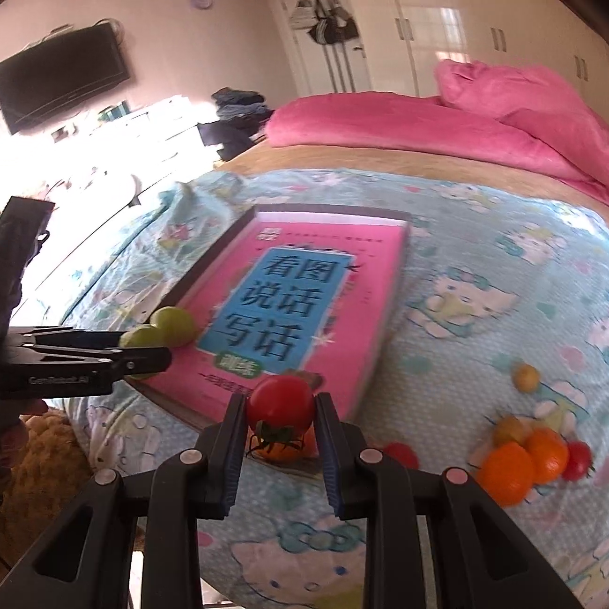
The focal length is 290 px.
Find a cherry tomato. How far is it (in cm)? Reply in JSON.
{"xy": [281, 402], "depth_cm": 10.8}
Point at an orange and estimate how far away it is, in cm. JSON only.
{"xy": [505, 476], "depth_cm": 11.9}
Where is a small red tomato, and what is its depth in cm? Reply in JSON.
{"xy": [401, 451], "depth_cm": 16.3}
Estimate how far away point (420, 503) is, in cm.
6.4
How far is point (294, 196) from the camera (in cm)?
45.6
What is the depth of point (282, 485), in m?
0.180
